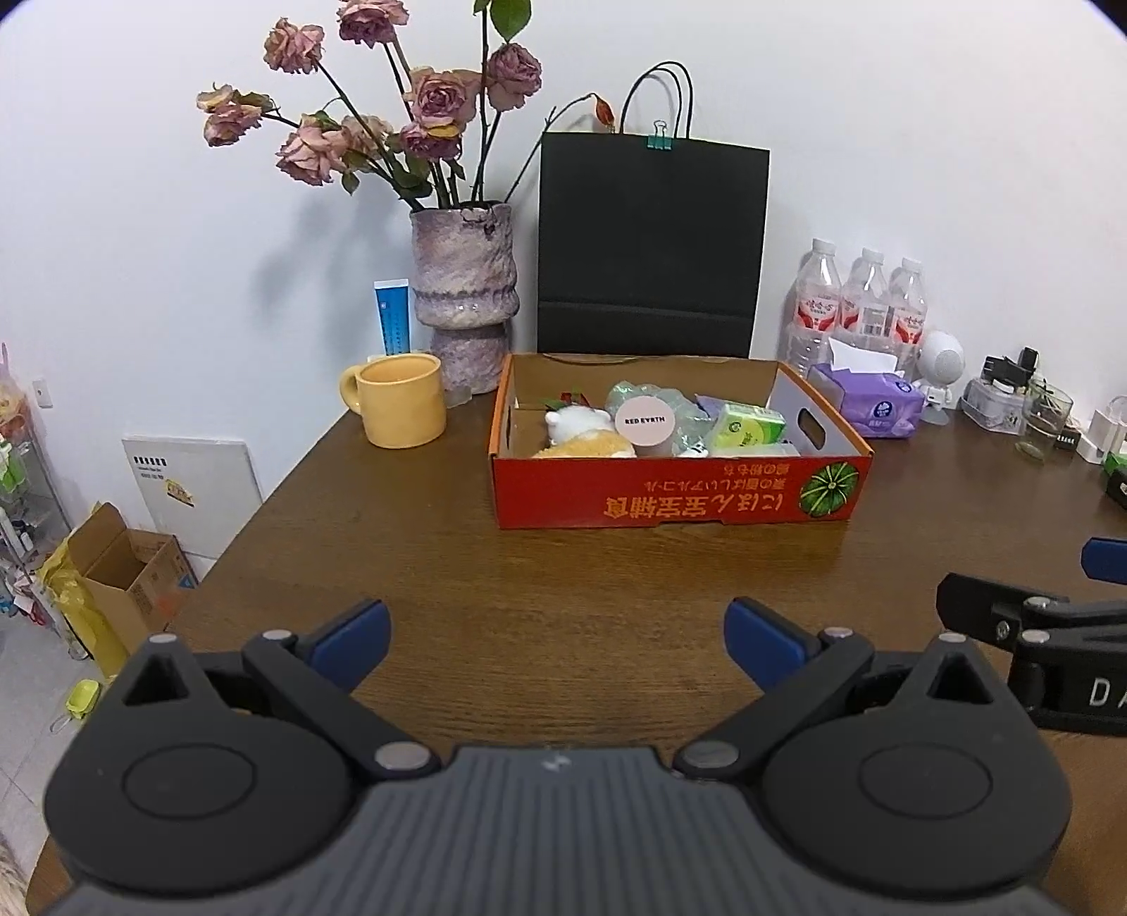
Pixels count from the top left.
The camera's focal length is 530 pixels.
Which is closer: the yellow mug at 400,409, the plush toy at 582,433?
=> plush toy
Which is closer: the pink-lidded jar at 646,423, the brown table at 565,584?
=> brown table
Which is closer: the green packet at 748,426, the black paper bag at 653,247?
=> green packet
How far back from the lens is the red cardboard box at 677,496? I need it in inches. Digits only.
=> 16.2
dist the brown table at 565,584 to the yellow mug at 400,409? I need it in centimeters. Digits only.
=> 26.5
